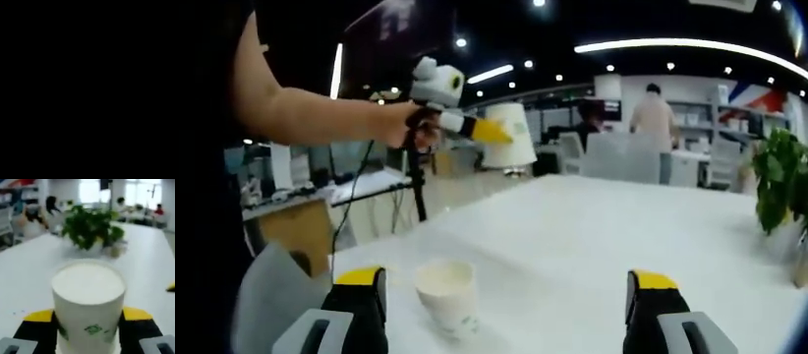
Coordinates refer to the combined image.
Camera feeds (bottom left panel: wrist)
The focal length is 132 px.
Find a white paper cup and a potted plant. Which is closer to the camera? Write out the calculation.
White paper cup: at (88, 311), depth ≈ 6.9 cm
Potted plant: at (88, 227), depth ≈ 66.9 cm
Comparison: 6.9 < 66.9
Closer to the camera: white paper cup
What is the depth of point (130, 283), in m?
0.561
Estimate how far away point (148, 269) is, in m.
0.670
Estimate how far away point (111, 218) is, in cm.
72.1
